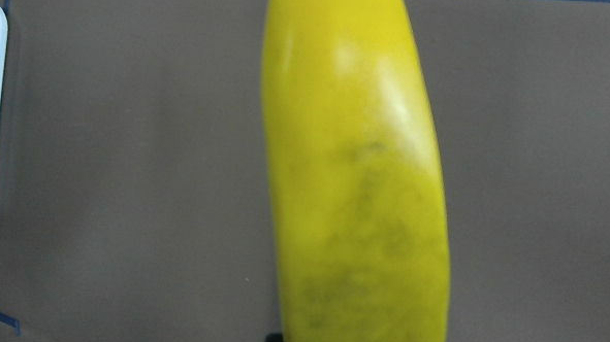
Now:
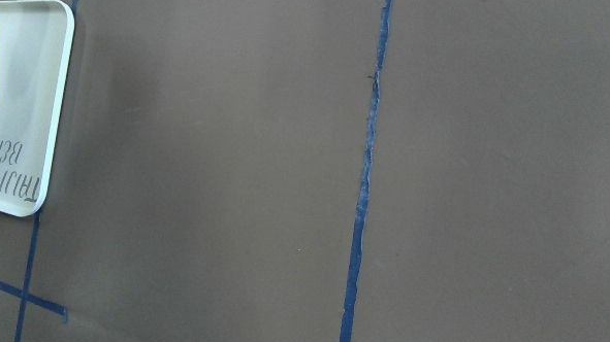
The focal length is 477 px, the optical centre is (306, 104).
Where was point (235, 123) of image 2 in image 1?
[182, 147]
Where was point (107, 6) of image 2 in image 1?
[42, 10]
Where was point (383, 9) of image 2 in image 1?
hidden
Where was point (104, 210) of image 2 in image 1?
[50, 226]
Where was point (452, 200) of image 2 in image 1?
hidden
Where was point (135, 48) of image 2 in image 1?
[74, 59]
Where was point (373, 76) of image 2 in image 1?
hidden
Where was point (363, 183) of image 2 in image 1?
hidden
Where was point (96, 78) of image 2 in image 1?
[34, 88]
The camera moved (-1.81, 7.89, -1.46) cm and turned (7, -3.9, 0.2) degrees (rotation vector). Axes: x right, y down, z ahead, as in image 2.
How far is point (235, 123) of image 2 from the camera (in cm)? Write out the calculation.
Same point in image 1: (182, 147)
Lens distortion: small
With the camera's turn undone = (182, 147) rotated by (-7, 3.9, -0.2) degrees = (214, 206)
Shift in y = 206 - 123 = 83 px
Pixels from centre = 206 - 104 = 102 px
Depth = (focal length · move down - pixels from centre · move ahead) / shift = (477 · 7.89 - 102 · (-1.46)) / 83 = (3763.53 - (-148.92)) / 83 = 3912.45 / 83 = 47.1 cm
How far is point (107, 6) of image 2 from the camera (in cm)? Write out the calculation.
Same point in image 1: (42, 10)
Lens distortion: small
With the camera's turn undone = (42, 10) rotated by (-7, 3.9, -0.2) degrees = (86, 72)
Shift in y = 72 - 6 = 66 px
Pixels from centre = 72 - 104 = -32 px
Depth = (focal length · move down - pixels from centre · move ahead) / shift = (477 · 7.89 - (-32) · (-1.46)) / 66 = (3763.53 - 46.72) / 66 = 3716.81 / 66 = 56.3 cm
